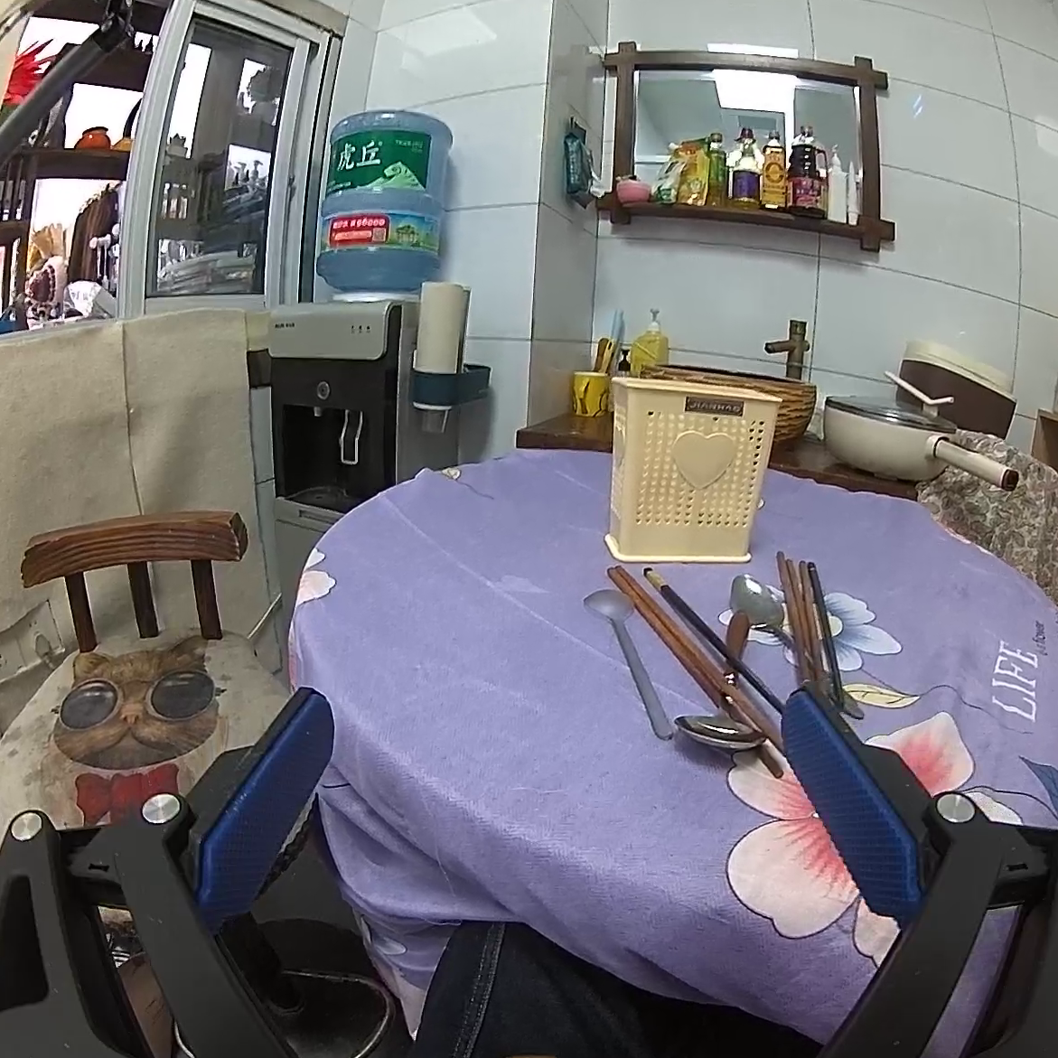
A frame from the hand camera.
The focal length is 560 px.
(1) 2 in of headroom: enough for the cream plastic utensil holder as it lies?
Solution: No
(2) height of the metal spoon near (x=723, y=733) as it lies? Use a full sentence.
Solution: As it sits, the metal spoon near (x=723, y=733) is 0.6 in tall.
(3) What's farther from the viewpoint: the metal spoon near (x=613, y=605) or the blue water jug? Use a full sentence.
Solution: Comparing how far the metal spoon near (x=613, y=605) and the blue water jug are from the camera, the farther is the blue water jug.
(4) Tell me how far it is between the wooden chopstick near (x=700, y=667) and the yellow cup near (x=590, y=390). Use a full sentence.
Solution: Between the wooden chopstick near (x=700, y=667) and the yellow cup near (x=590, y=390), the distance is 42.6 in.
